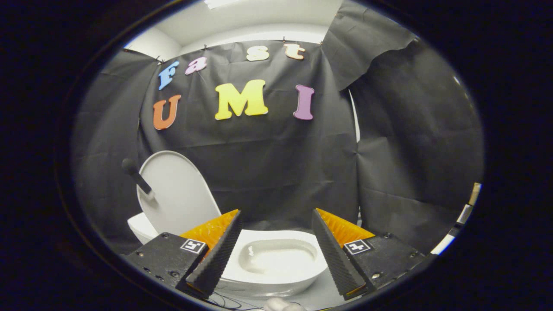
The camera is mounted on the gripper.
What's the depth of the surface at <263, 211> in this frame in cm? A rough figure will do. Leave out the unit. 107
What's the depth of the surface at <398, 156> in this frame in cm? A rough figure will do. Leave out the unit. 52
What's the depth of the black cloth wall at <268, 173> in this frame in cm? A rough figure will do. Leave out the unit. 103
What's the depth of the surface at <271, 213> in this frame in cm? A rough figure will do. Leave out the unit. 109
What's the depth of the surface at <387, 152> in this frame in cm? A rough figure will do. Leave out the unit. 61
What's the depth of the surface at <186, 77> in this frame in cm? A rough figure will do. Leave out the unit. 81
